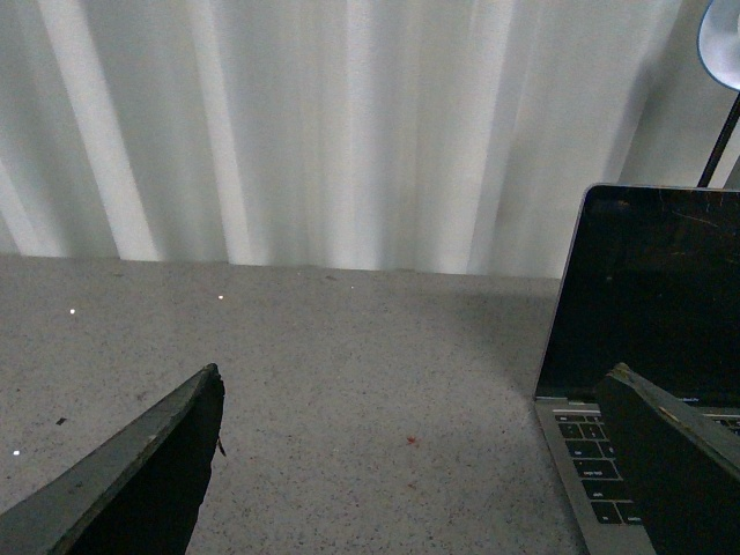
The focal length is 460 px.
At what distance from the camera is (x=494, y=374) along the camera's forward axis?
47.0 cm

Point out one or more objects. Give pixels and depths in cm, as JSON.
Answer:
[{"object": "laptop", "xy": [648, 301], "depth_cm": 37.8}]

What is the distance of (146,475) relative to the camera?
6.9 centimetres

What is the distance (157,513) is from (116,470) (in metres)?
0.01

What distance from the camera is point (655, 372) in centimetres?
41.3

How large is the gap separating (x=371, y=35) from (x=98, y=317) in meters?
0.44

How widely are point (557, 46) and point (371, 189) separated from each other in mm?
266

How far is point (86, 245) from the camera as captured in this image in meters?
0.69

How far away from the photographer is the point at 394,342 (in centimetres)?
51.1

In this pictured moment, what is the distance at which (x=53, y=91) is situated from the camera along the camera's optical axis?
56.2 cm

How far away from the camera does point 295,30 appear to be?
51.4 cm

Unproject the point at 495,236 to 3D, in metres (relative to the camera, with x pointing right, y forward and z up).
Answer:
(0.173, 0.635, 0.066)

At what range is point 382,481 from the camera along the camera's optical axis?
35.9cm

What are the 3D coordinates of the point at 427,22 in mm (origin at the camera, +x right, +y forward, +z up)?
(62, 497, 284)

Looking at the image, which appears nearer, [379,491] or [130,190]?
[379,491]

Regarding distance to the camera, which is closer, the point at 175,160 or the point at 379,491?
the point at 379,491

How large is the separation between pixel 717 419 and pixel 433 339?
274 millimetres
